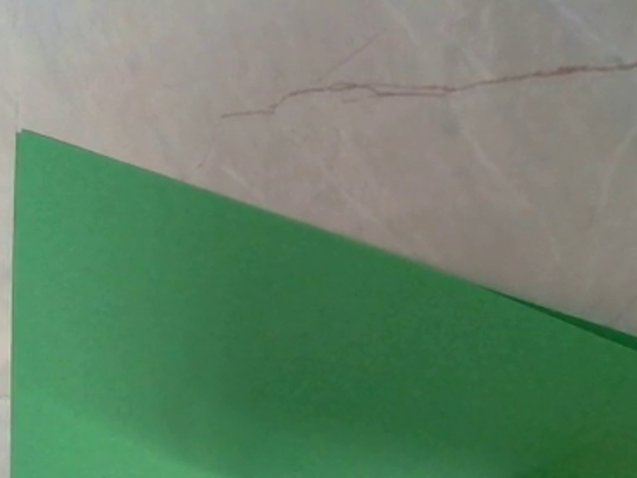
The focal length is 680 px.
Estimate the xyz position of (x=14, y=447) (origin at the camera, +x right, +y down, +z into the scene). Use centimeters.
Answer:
(-5.4, 3.7, 11.7)

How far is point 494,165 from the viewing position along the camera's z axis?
7.5 cm

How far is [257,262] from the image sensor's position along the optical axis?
89mm

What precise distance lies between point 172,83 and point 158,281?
2.7cm

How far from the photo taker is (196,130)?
0.087m

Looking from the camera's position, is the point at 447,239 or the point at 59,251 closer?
the point at 447,239

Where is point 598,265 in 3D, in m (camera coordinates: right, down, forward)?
(0.030, 0.003, 0.074)

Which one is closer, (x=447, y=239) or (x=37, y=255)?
(x=447, y=239)

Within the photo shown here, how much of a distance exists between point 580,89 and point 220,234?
0.153ft

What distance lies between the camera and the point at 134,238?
9.5 cm

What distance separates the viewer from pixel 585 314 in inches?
2.97

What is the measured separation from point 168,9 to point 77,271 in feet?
0.132

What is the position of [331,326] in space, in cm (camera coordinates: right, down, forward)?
(0.2, 1.1, 8.8)

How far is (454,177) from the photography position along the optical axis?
7.7 cm

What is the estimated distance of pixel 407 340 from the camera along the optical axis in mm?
84

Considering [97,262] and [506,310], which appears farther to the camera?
[97,262]

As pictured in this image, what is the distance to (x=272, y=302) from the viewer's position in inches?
3.53

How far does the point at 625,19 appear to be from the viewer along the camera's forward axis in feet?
0.221

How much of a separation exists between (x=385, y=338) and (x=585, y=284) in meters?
0.025

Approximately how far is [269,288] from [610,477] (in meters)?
0.048

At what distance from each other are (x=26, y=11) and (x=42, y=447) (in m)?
0.070
